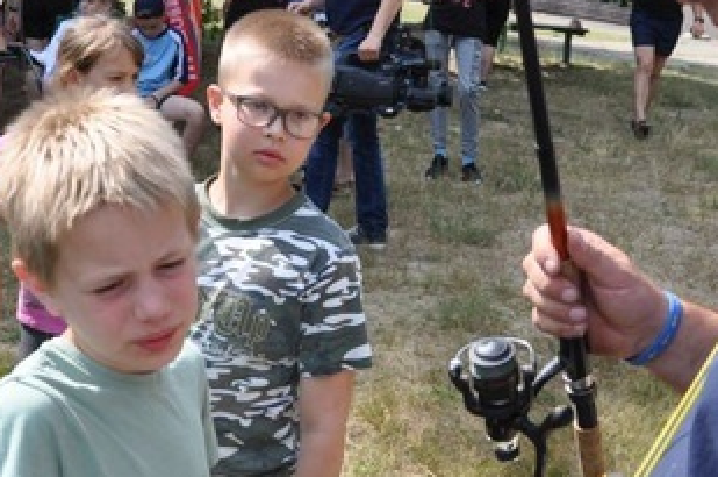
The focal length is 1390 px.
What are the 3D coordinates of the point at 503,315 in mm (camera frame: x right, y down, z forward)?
(767, 414, 7492)

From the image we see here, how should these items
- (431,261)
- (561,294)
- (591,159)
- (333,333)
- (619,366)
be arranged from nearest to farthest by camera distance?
(561,294), (333,333), (619,366), (431,261), (591,159)

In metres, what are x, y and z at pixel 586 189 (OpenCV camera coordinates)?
(1.72, -0.36, 10.72)

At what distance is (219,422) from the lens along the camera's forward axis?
9.45ft

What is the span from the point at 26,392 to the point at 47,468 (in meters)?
0.12

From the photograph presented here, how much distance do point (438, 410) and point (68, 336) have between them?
413 cm

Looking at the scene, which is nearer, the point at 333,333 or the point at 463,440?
the point at 333,333

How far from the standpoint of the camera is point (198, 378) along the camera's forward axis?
7.53ft

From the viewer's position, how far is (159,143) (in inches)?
82.5

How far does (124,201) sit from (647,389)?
499cm

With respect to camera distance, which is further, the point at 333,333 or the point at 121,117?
the point at 333,333

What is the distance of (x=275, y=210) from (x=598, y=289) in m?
0.82

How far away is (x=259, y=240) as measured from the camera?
9.36 feet

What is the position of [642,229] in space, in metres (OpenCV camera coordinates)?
(1.93, -0.06, 9.66)

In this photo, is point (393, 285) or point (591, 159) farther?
point (591, 159)

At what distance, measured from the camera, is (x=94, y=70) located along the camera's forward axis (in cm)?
465

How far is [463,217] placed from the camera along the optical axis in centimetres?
944

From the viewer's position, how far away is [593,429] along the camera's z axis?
2597mm

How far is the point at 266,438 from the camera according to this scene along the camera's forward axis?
291 centimetres

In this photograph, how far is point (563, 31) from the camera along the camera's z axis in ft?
62.7

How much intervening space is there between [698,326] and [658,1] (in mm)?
10708

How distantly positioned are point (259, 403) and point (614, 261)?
872mm

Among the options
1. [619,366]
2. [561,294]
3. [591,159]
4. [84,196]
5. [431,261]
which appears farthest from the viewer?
[591,159]
